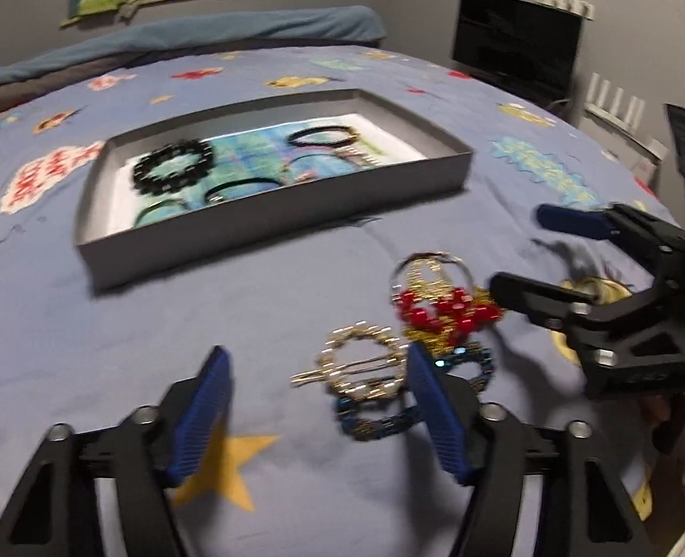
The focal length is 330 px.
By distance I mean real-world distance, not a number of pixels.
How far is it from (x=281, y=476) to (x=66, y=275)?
0.187 meters

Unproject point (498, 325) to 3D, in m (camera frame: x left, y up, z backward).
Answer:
(-0.084, -0.025, -0.159)

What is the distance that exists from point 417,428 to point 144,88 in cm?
75.3

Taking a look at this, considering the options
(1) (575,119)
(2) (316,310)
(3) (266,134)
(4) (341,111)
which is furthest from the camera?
(1) (575,119)

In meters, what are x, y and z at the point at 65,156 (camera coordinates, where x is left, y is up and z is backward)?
(0.345, 0.152, -0.274)

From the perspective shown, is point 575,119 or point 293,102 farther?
point 575,119

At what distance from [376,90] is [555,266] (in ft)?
1.465

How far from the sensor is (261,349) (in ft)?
0.465

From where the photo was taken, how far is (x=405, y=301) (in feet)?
0.526

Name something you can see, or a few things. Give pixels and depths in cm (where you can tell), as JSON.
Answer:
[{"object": "box", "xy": [267, 215], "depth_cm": 18.2}, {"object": "blue beaded bracelet", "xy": [372, 426]}, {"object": "silver hoop", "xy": [430, 273]}, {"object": "dark screen", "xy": [514, 41], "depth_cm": 107.1}, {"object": "pearl-and-gold ring clip", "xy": [362, 363]}]

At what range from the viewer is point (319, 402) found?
0.128 m

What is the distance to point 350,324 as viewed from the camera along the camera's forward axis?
6.13 inches

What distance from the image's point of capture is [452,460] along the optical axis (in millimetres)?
70

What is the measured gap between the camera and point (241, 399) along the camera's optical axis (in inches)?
4.90

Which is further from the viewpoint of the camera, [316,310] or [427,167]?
[427,167]

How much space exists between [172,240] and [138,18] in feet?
7.492

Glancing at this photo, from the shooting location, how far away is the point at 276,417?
0.401 ft

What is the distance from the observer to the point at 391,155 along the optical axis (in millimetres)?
293
